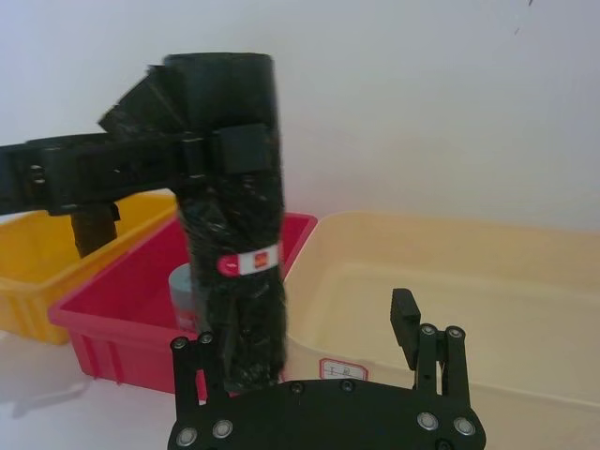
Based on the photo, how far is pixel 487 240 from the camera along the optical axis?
430mm

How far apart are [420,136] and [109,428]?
427 mm

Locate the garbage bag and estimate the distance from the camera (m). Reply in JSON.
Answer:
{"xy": [230, 244], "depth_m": 0.161}

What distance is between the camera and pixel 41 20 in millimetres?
548

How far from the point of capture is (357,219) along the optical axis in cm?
45.8

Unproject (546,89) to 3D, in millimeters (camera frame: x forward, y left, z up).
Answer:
(378, -254, 141)

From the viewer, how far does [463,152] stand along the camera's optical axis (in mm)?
438

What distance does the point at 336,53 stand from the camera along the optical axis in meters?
0.438

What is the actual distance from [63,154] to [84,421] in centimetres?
25.5

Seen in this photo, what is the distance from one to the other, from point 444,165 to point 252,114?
365mm

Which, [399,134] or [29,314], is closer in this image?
[29,314]

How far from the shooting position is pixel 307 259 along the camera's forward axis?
382mm

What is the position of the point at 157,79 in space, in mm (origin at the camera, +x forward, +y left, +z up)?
(138, 55, 55)

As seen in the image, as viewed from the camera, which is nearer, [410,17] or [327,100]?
[410,17]

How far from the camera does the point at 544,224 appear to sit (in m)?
0.439

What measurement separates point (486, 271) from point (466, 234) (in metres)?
0.051

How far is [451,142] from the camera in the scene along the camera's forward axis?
43.8 centimetres

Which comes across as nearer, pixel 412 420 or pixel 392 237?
pixel 412 420
